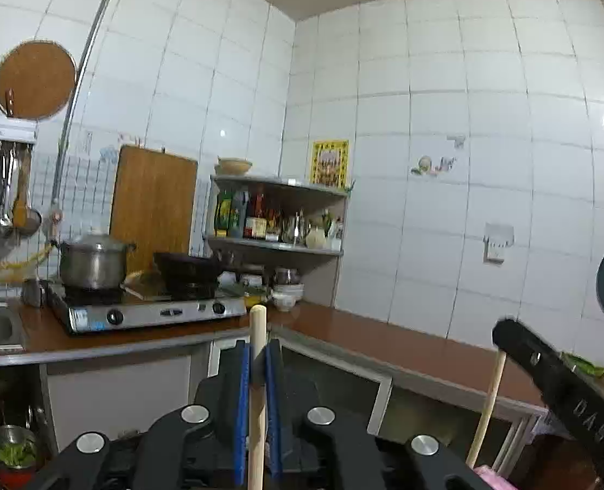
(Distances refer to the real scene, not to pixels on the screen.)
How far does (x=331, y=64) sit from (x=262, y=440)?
87.35 inches

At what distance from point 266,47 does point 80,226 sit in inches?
62.75

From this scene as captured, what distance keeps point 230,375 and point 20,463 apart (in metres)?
1.190

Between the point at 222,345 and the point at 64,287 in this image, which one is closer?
the point at 64,287

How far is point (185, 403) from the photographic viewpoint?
3.671ft

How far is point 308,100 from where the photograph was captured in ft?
6.670

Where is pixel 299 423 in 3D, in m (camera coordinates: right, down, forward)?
(0.001, 0.043, 0.074)

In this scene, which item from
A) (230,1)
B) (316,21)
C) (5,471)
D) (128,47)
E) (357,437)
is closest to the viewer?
(357,437)

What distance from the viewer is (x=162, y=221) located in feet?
4.890

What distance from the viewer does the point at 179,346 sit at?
107.0cm

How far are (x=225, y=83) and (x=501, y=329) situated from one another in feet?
6.234

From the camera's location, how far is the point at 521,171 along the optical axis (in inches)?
51.06

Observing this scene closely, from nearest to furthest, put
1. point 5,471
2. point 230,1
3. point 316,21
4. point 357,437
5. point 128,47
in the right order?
point 357,437, point 5,471, point 128,47, point 230,1, point 316,21

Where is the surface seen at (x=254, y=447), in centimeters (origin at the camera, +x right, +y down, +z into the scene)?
(-1.5, 7.3, 10.4)

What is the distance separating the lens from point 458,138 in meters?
1.487

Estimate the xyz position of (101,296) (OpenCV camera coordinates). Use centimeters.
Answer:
(-64.7, 16.2, 94.0)

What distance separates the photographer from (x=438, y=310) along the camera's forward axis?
1512mm

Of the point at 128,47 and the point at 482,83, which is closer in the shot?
the point at 128,47

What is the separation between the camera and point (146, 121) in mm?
1376

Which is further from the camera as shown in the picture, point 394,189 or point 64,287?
point 394,189

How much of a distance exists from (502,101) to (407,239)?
0.889 meters

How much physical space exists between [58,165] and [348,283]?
1.528m

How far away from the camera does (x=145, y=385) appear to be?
3.158ft
